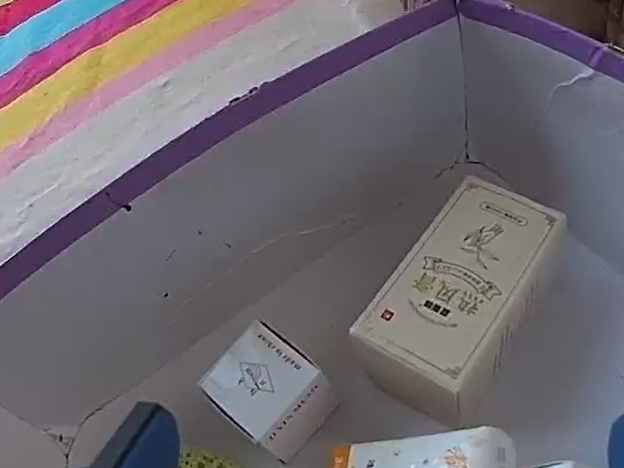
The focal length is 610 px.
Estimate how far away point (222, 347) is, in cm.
30.2
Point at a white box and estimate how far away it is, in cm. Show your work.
Pixel: (433, 337)
Opposite edges: (402, 262), (517, 327)
Size in pixels = √((517 - 402)² + (327 - 262)²) = 132 px
True size ≈ 5.5 cm
Depth = focal length · true size / size in pixels = 610 · 5.5 / 132 = 25.4 cm
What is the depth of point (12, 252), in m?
0.218
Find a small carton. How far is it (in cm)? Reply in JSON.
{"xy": [262, 383], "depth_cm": 24.3}
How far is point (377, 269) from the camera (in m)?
0.320
